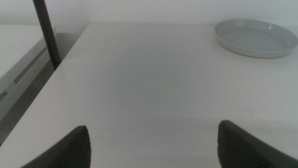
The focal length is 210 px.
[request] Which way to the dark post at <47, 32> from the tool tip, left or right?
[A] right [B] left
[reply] [B] left
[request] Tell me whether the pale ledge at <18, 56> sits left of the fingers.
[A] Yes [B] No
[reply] [A] Yes
